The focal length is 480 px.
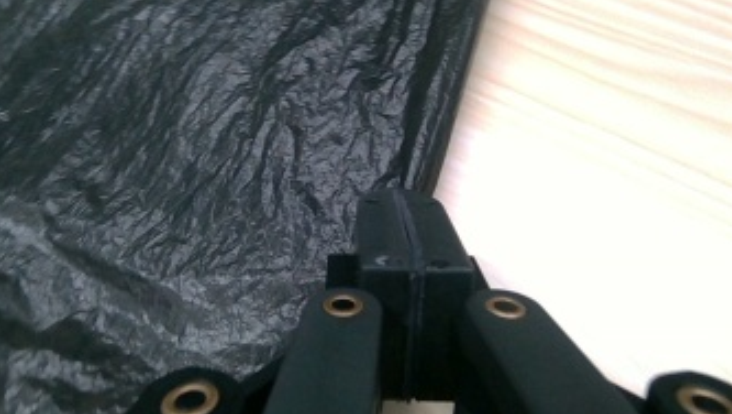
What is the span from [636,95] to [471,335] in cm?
13.0

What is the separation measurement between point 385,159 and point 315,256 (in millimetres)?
38

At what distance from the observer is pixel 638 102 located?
0.159 metres

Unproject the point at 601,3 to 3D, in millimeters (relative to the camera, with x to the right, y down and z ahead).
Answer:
(87, -76, 178)

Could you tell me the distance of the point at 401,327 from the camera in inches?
3.15

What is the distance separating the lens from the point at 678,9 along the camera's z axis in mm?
176

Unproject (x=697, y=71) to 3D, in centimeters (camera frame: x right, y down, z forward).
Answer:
(11.2, -4.6, 16.4)

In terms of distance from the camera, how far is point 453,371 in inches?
3.14

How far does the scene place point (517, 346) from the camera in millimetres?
64

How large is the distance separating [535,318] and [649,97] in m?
0.126

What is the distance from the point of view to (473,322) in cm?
6.9

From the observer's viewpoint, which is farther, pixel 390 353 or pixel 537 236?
pixel 537 236

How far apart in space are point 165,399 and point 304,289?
0.067m

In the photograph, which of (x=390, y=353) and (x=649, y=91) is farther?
(x=649, y=91)

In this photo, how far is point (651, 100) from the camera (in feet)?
0.523

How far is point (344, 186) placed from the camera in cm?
14.2

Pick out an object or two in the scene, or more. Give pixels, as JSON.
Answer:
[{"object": "bag", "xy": [154, 93]}]
